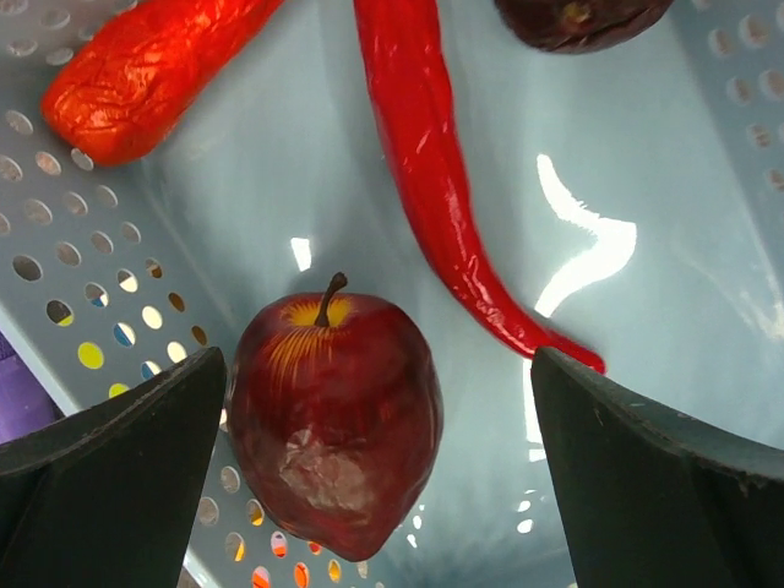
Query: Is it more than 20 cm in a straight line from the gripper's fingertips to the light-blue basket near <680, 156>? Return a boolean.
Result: False
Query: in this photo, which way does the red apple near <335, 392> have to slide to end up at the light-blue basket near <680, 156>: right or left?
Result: Right.
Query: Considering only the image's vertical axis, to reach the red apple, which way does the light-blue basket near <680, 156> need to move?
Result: Down.
